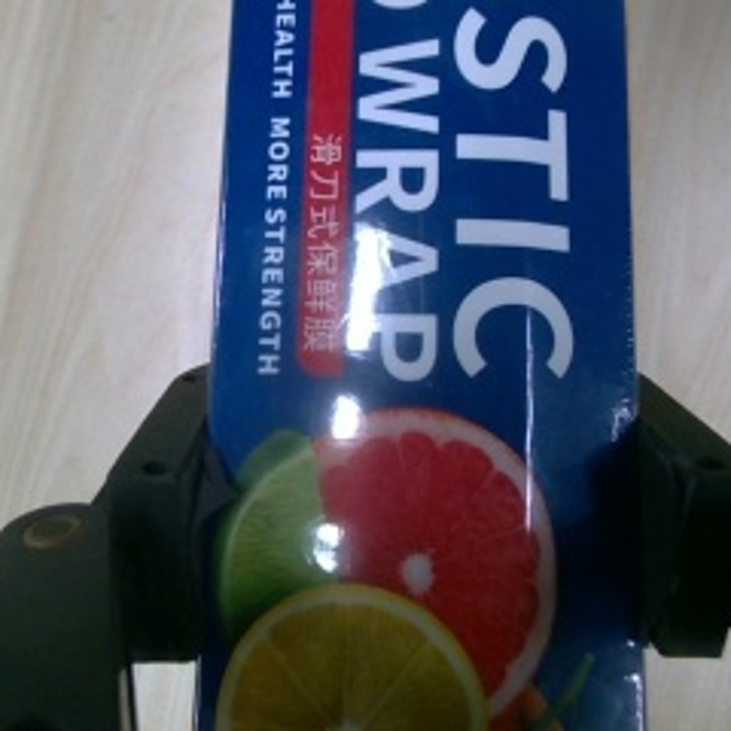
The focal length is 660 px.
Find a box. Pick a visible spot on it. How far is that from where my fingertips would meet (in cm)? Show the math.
Where the fingertips would meet: at (397, 409), depth ≈ 11.4 cm
Box: at (424, 373), depth ≈ 7.9 cm
Ahead = object depth - fingertip depth = 7.9 - 11.4 = -3.5 cm
Right of the fingertips ≈ 0.0 cm
Down from the fingertips ≈ -0.7 cm
Distance = √(ahead² + right² + down²) = √((-3.5)² + 0.0² + (-0.7)²) = 3.6 cm
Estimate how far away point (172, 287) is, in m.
0.215
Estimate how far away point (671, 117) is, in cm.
21.4
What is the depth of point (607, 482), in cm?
7.9
